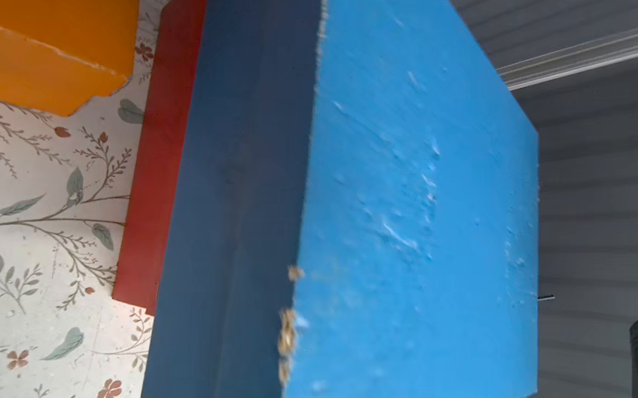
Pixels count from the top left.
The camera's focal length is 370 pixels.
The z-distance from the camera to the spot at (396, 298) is 7 inches.
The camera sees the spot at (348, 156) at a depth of 6 inches.
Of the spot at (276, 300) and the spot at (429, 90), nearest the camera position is the spot at (276, 300).
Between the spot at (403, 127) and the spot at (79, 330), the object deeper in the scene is the spot at (79, 330).
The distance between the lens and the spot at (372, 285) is 6 inches.
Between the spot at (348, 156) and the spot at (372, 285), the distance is 2 inches.
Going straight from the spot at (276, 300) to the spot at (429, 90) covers 6 inches.
